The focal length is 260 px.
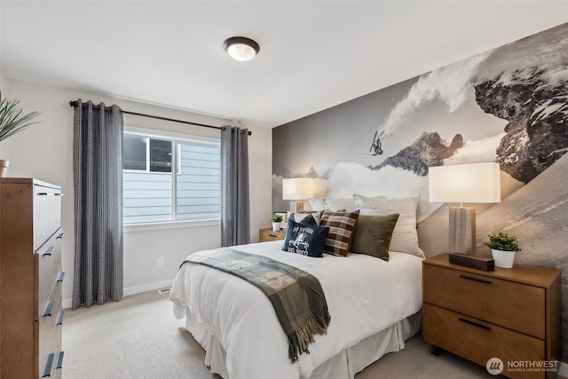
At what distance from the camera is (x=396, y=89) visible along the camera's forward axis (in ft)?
9.48

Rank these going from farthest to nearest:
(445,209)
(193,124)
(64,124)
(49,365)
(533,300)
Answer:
(193,124) > (64,124) > (445,209) > (533,300) > (49,365)

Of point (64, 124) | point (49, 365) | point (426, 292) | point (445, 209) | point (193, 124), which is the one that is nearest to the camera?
point (49, 365)

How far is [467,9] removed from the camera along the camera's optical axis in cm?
175

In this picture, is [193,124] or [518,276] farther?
[193,124]

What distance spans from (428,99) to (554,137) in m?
1.02

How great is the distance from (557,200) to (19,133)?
491 cm

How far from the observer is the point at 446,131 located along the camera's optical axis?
2.50 metres

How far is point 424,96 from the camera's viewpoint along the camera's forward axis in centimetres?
266

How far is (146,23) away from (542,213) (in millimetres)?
3213

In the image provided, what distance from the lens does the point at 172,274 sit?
3.72m

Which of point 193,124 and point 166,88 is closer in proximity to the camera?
point 166,88

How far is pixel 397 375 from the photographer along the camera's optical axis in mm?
1858

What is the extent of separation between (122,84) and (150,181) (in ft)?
4.27

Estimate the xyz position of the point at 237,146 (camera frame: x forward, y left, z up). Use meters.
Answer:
(4.16, 0.73, 0.68)

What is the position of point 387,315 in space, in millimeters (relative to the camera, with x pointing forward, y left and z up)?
(1955, -764, -932)

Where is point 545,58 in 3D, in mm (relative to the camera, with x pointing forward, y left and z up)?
(1968, -1945, 977)

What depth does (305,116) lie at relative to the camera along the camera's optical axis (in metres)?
4.06

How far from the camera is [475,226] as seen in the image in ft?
7.00

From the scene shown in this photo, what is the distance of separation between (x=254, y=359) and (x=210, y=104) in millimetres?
3083

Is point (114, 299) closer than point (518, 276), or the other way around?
point (518, 276)

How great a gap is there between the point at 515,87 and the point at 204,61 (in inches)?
103

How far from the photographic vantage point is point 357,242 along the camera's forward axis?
7.83 ft
